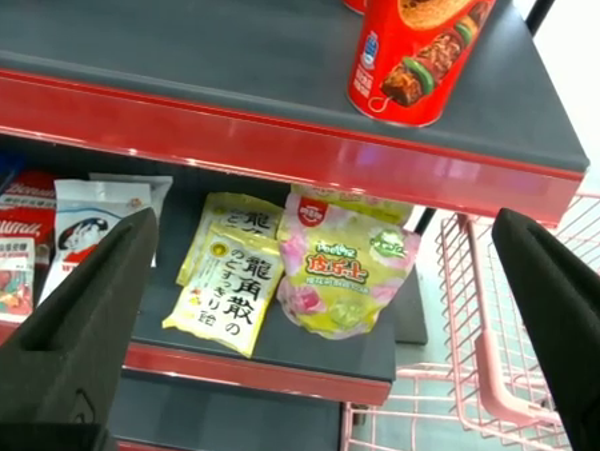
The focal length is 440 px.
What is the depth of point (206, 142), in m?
0.28
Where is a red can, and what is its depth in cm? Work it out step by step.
Position in the image: (414, 48)
Edges: (360, 43), (463, 65)
Size in pixels = √((463 - 360)² + (65 - 43)²) = 105 px
Physical size ≈ 6.0 cm
Distance = focal length · physical size / size in pixels = 440 · 6.0 / 105 = 25.1 cm
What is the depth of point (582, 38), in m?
2.62
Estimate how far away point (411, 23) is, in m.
0.23
